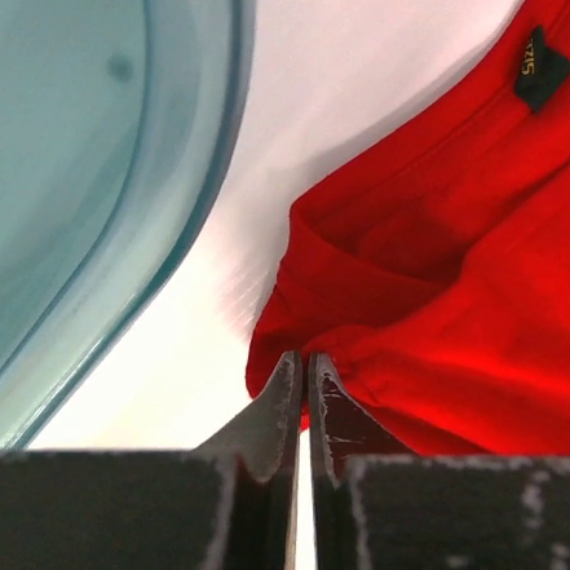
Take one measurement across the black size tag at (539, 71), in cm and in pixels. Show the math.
Physical size ≈ 1.4 cm
Edge pixels: (523, 57), (558, 87)
Size in pixels = √((558 − 523)² + (87 − 57)²) = 46 px
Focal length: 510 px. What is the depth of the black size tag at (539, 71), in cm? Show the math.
Depth = focal length × physical size ÷ size in pixels = 510 × 1.4 ÷ 46 = 15.5 cm
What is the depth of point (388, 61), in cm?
15.4
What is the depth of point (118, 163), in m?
0.173
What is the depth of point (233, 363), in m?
0.193
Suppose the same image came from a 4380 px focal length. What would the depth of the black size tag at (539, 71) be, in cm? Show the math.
Depth = focal length × physical size ÷ size in pixels = 4380 × 1.4 ÷ 46 = 133.3 cm
